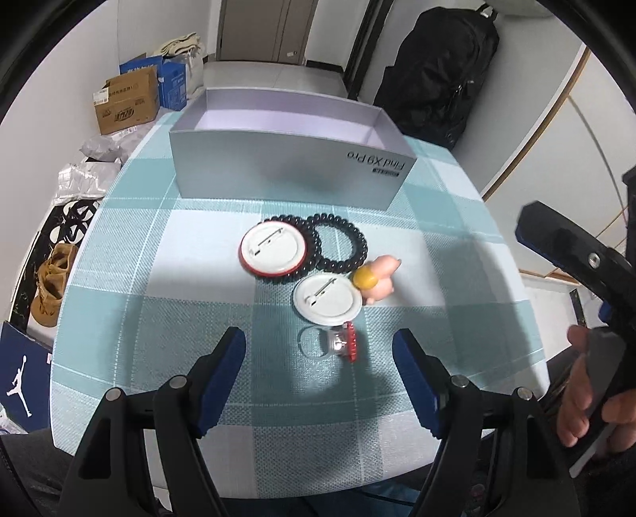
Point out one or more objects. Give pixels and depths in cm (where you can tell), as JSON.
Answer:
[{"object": "black bag", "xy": [437, 68]}, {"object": "red-rimmed badge", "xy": [272, 249], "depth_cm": 15.1}, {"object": "yellow ring", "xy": [378, 278]}, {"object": "grey box", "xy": [286, 167], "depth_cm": 16.2}, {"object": "white pin badge", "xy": [328, 296], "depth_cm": 15.0}, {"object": "teal checked tablecloth", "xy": [199, 278], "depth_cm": 14.3}]

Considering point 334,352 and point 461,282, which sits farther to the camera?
point 461,282

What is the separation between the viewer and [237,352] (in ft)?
0.325

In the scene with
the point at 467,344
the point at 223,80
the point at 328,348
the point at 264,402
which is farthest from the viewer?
the point at 223,80

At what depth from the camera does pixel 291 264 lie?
148 mm

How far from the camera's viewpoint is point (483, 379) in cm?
14.5

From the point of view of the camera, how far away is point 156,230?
15.2cm

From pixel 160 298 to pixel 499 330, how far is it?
0.877 ft

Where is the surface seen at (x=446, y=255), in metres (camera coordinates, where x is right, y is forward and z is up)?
(0.119, 0.203, 0.015)

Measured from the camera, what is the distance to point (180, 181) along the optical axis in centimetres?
15.7

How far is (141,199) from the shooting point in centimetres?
16.2

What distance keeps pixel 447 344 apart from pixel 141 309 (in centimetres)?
21.0

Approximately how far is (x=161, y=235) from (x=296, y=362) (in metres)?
0.129

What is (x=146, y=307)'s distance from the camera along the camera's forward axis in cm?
12.4

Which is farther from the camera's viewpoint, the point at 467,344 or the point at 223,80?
the point at 223,80

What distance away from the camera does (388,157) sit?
0.528 feet

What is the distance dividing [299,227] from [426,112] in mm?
453

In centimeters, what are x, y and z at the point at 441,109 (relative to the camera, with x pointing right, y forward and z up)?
(25.4, 37.3, 33.2)
